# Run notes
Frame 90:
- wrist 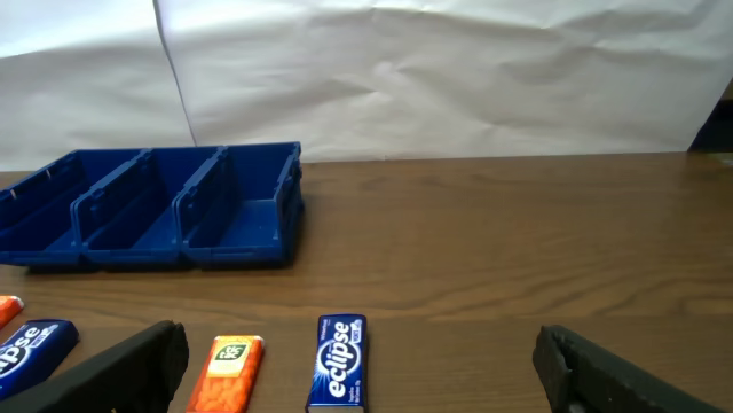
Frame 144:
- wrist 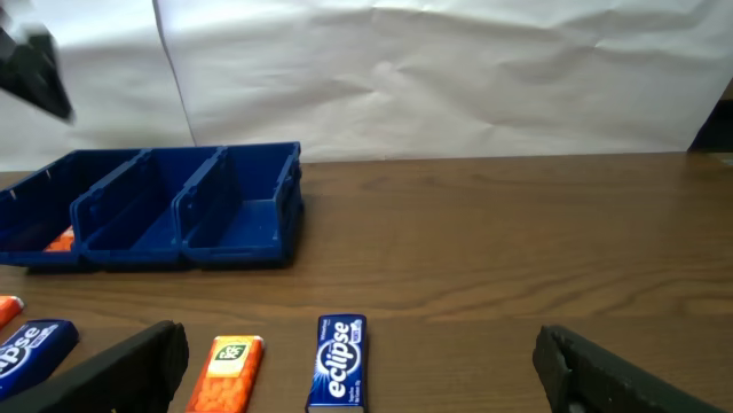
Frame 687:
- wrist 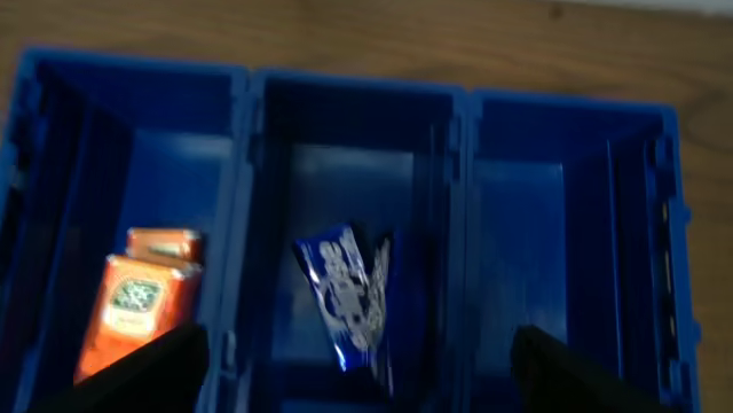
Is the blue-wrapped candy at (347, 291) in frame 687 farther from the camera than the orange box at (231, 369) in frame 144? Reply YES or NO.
NO
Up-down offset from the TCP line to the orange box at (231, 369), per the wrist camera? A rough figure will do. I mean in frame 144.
down 14 cm
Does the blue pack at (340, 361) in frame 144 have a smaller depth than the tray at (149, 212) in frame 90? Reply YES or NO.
YES
